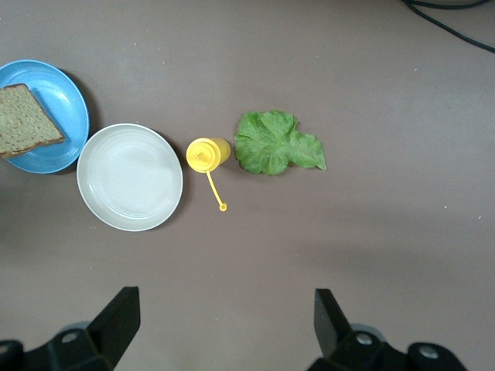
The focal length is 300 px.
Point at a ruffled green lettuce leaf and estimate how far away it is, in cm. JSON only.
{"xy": [278, 142], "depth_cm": 51.9}
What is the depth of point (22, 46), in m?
0.535
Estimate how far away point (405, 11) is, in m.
0.479
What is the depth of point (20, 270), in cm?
61.9
